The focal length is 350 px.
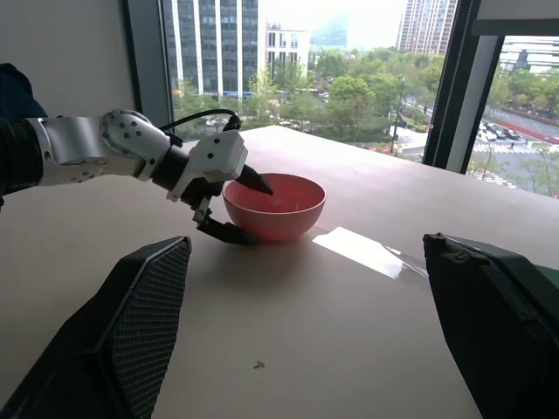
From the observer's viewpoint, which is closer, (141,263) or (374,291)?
(141,263)

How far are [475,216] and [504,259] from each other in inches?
20.89

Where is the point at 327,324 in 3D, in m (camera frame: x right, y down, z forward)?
(0.047, 0.103, 0.308)

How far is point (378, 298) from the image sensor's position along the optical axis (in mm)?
343

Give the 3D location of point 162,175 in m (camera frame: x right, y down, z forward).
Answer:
(-0.112, -0.034, 0.347)

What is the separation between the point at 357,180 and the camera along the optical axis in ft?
2.081

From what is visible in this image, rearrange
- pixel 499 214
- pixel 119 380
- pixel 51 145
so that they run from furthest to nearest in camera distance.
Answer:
pixel 499 214 > pixel 51 145 > pixel 119 380

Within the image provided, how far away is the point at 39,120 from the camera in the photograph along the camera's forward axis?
0.284 metres

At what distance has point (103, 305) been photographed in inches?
2.52

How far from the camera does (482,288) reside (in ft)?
0.235

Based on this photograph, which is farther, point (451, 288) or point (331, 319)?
point (331, 319)

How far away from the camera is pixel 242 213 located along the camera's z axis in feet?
1.304

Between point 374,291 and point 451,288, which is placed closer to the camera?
point 451,288

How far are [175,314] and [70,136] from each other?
0.270 m

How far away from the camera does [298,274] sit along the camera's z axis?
0.371 meters

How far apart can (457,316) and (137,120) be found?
1.058 ft

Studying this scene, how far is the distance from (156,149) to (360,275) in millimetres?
249

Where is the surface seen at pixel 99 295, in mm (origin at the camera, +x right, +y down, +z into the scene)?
(-34, 17, 66)

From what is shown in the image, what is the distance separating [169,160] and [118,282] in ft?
0.956

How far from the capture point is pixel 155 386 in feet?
0.243

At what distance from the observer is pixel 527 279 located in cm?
6.7

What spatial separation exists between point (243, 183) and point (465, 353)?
352 mm

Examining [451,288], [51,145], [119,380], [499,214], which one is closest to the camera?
[119,380]
